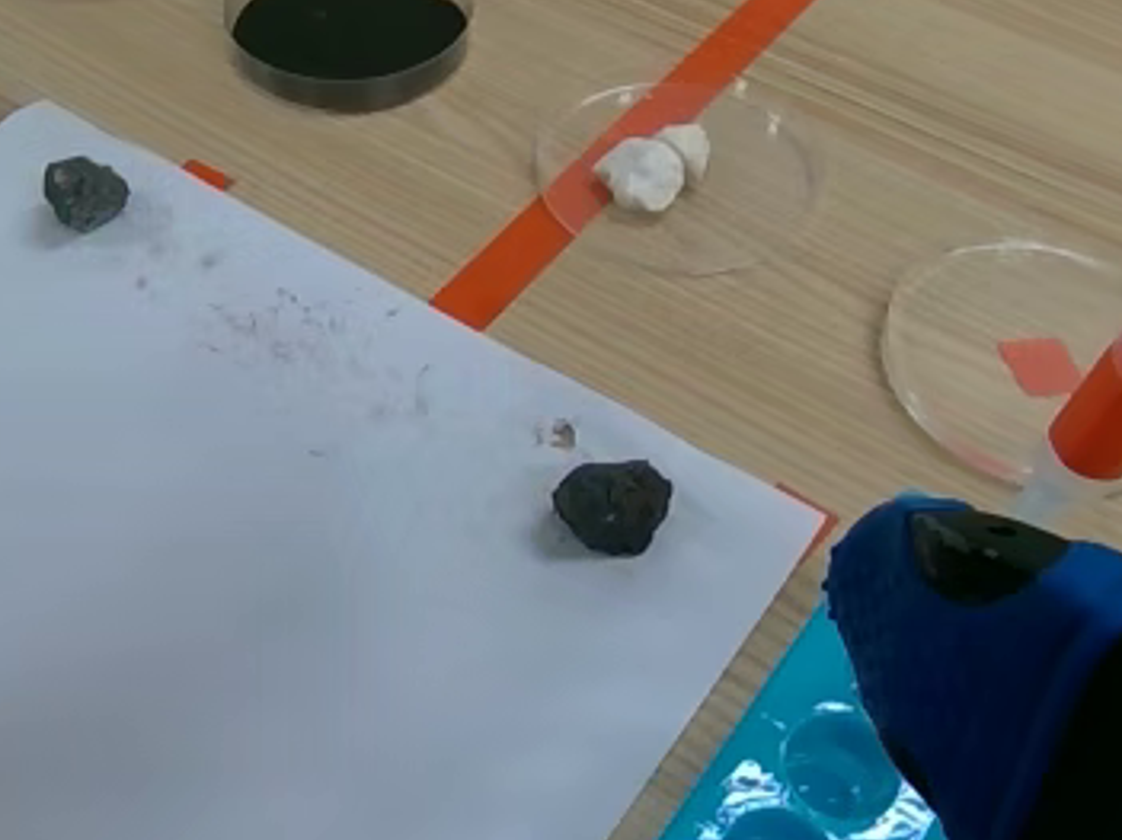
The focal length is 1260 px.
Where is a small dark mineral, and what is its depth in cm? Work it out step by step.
Pixel: (608, 503)
Edges: (554, 507), (669, 507)
Size in pixels = 669 - 554 = 115 px
Actual size ~ 3.0 cm
Depth = focal length * actual size / size in pixels = 1260 * 3.0 / 115 = 32.9 cm
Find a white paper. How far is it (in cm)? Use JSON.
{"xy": [241, 710], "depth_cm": 30.5}
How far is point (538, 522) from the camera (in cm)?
33.5
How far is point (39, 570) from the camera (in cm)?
32.6
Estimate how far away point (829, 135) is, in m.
0.423
